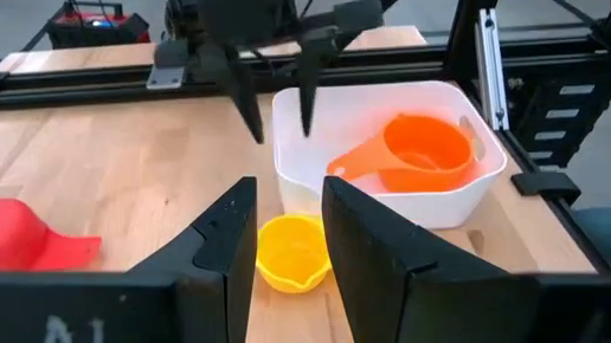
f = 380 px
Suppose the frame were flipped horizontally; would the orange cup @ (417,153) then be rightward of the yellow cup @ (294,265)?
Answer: No.
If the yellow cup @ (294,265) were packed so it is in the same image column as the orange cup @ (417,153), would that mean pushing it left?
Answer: No.
